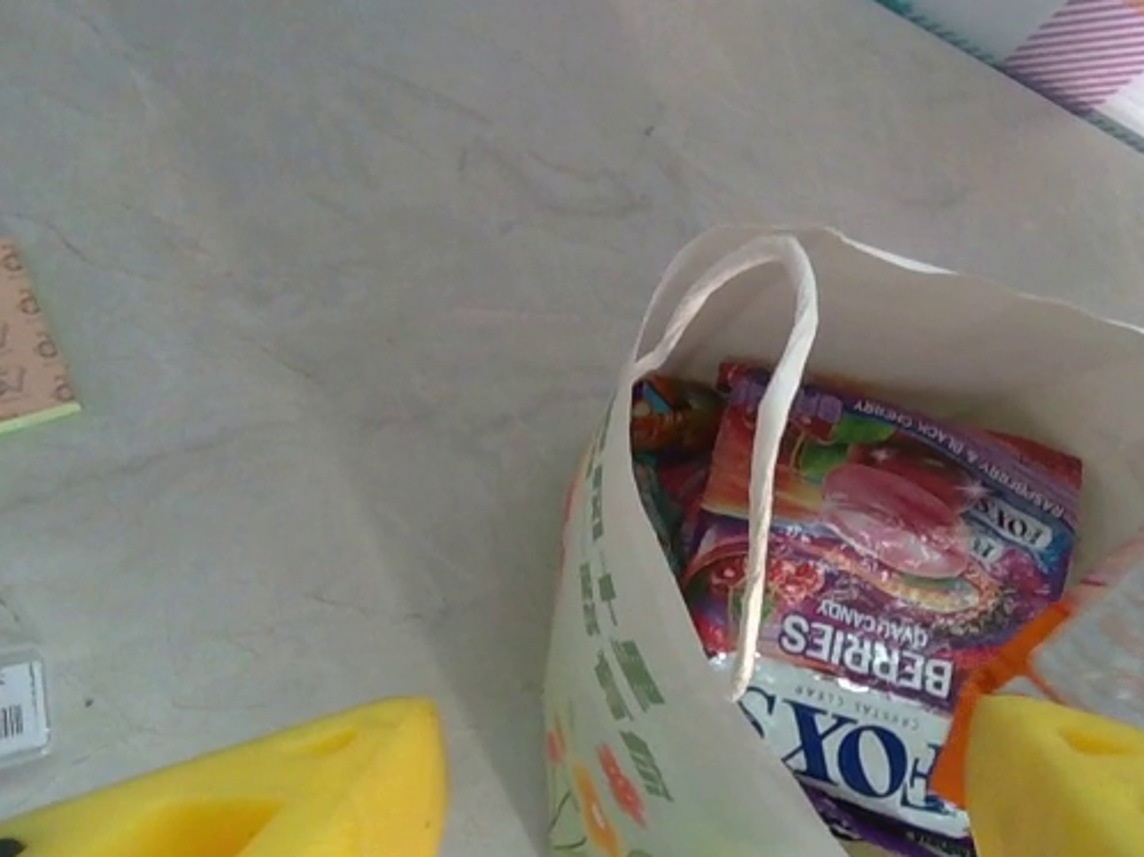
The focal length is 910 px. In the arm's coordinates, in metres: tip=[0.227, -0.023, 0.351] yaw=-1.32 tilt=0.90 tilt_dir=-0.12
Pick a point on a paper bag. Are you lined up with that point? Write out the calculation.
Paper bag: at (674, 812)
Spot straight below the gripper: (370, 743)
Error right in the image: about 0.061 m
Error up in the image: about -0.018 m
Image right, in the arm's axes = (cos(yaw), sin(yaw)) = (cos(-1.32), sin(-1.32)) = (0.248, -0.969)
Image up, in the arm's axes = (-sin(yaw), cos(yaw)) = (0.969, 0.248)
Move = error right * image right + error up * image up = 0.061 * (0.248, -0.969) + (-0.018) * (0.969, 0.248) = (-0.002, -0.064) m
Goal = tip + move = (0.227, -0.023) + (-0.002, -0.064) = (0.225, -0.087) m
Distance to move = sqrt((-0.002)^2 + (-0.064)^2) = 0.064 m
Lined up (within 0.02 m)? 0.064 >= 0.02, so no
